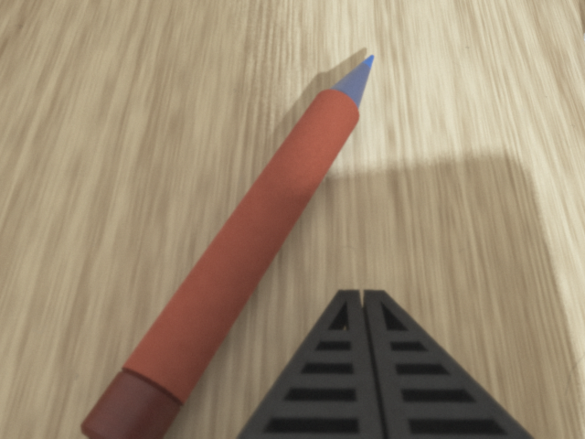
pixel <408, 267> or the marker located at <227, 273> farther away: pixel <408, 267>
pixel <405, 286> camera depth: 131 mm
the marker located at <227, 273> ↔ pixel <405, 286> distance: 48 mm
pixel <49, 42> depth: 147 mm
pixel <164, 236> depth (from camera): 125 mm
more remote of pixel <111, 259> and pixel <190, 104>: pixel <190, 104>
pixel <83, 39> distance from viewpoint: 150 mm
